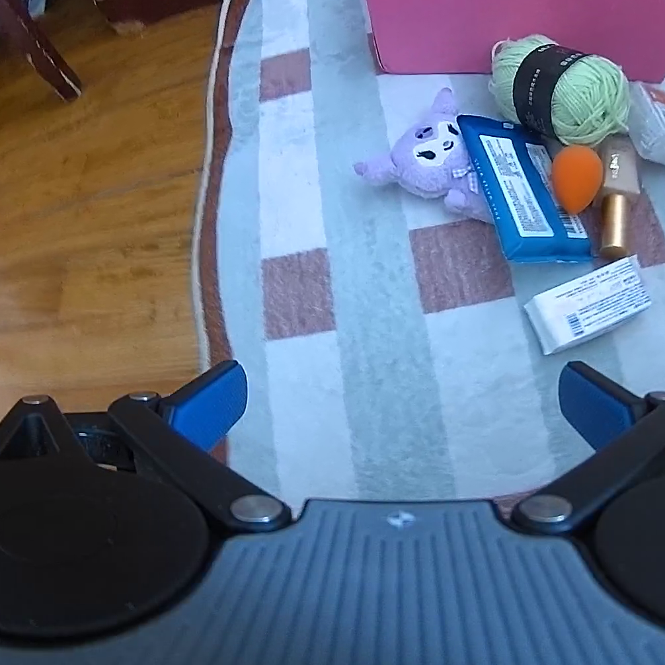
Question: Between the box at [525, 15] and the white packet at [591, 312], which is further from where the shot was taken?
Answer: The box

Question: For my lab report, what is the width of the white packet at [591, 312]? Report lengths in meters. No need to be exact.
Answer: 0.04 m

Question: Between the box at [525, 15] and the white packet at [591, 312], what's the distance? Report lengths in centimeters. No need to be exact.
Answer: 24 cm

